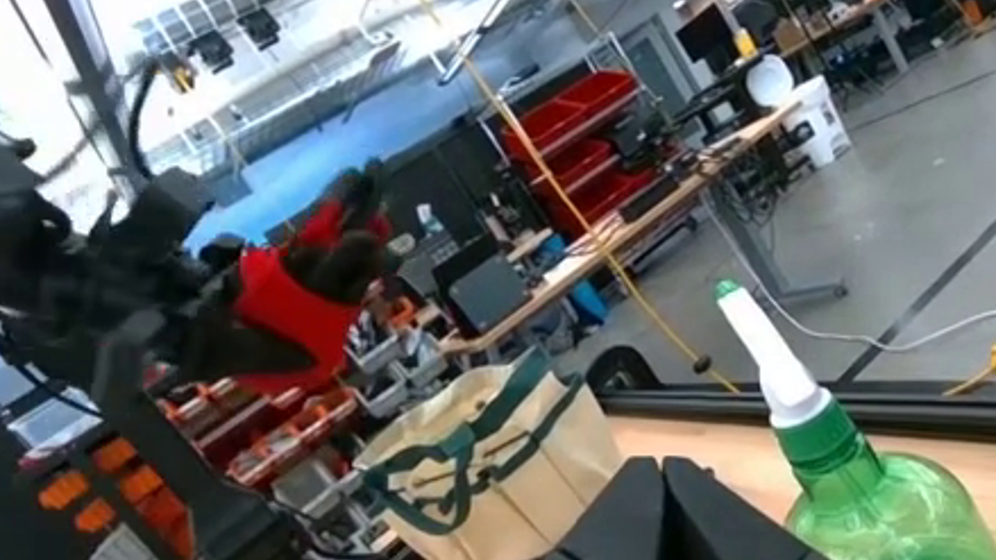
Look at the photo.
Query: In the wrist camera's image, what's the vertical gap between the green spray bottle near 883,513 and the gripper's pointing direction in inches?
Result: 4.4 in down
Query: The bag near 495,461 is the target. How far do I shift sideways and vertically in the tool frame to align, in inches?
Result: 2.9 in to the left; 7.9 in down
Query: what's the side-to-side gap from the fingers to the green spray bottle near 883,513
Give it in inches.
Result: 4.5 in to the right
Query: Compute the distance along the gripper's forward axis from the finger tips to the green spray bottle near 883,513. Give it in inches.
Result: 6.7 in
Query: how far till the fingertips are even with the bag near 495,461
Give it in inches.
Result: 15.0 in
